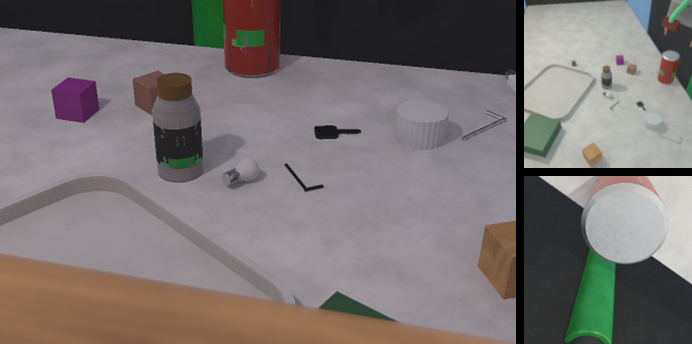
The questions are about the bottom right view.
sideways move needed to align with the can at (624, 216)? right 0.3 cm
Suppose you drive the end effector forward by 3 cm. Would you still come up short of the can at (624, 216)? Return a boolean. true
